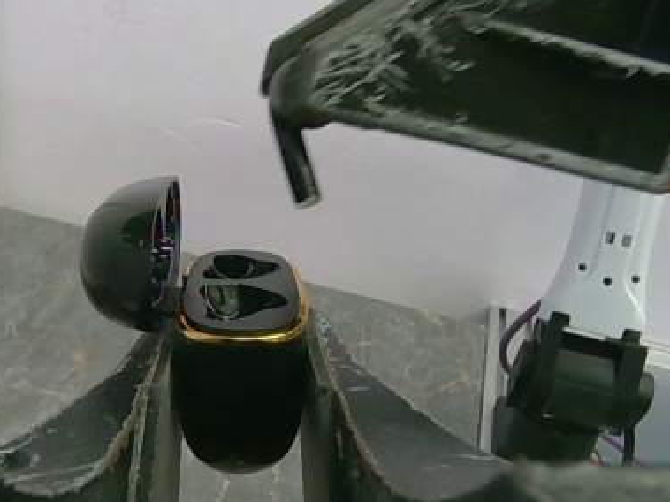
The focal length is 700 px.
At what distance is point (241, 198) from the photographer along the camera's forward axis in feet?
2.882

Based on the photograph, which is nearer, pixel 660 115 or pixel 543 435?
pixel 660 115

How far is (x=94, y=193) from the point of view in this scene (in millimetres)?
925

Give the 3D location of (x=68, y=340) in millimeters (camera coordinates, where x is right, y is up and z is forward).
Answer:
(-261, -88, 652)

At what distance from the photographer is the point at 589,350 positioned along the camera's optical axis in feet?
1.624

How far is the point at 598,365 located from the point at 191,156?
562 millimetres

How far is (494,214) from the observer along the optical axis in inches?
32.38

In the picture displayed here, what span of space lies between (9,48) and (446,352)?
682 mm

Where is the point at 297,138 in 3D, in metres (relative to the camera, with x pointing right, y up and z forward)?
(-0.008, 0.023, 0.142)

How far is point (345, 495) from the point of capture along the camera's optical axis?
0.253 feet

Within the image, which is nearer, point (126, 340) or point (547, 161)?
point (547, 161)

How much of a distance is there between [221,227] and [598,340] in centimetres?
52.8

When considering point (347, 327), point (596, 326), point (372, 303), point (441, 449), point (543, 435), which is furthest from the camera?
point (372, 303)

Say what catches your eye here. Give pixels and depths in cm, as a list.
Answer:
- black charging case [241, 386]: 12.8 cm

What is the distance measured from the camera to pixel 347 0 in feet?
0.488

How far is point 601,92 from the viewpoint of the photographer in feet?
0.501

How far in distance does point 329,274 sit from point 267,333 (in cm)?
76.2

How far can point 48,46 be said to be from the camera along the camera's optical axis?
86.7cm
